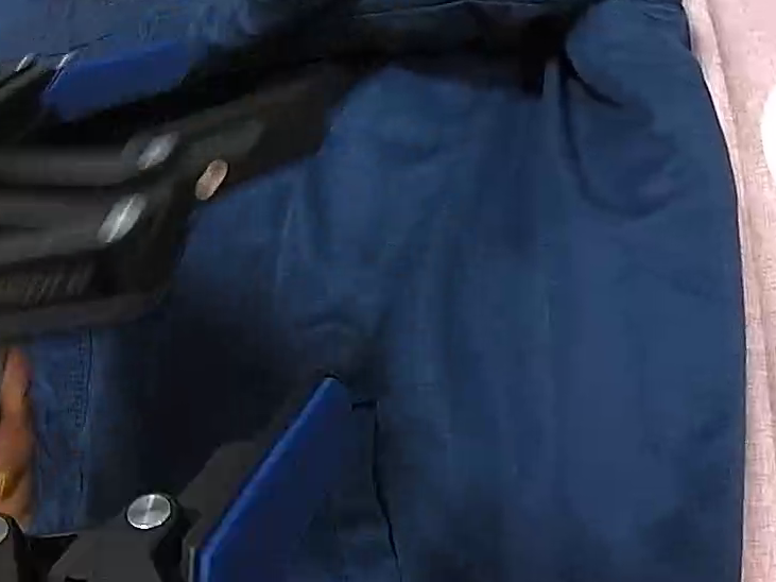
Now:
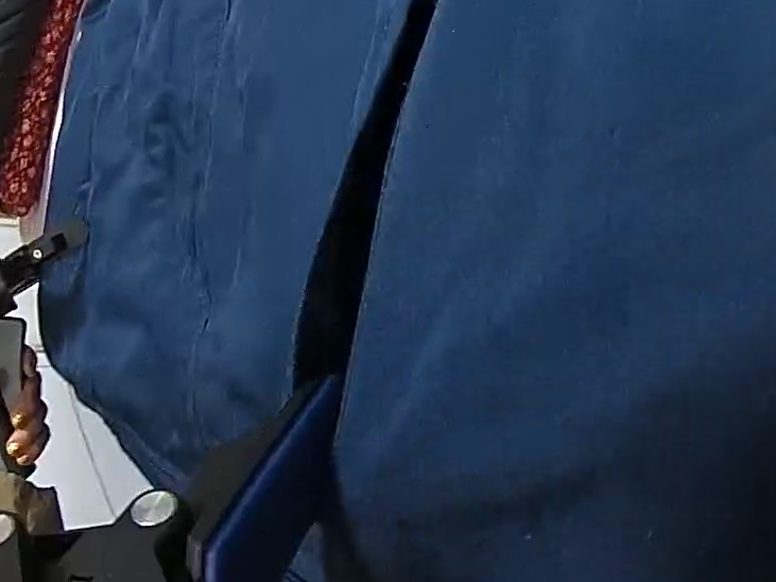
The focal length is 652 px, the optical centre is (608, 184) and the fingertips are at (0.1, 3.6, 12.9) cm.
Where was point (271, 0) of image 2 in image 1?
[147, 369]
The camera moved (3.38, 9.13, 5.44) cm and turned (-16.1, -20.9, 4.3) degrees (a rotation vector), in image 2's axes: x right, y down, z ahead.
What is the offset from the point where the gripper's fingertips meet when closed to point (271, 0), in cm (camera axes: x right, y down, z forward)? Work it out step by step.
In image 1: (147, 369)
Lens distortion: too large to triangulate
Estimated depth ≈ 21.2 cm
Right of the camera ≈ -12.5 cm
Down from the camera ≈ -6.8 cm
Offset = (right, down, depth) - fingertips = (-12.5, -6.8, 21.2) - (0.1, 3.6, 12.9) = (-12.6, -10.4, 8.3) cm
Between the fingers? no
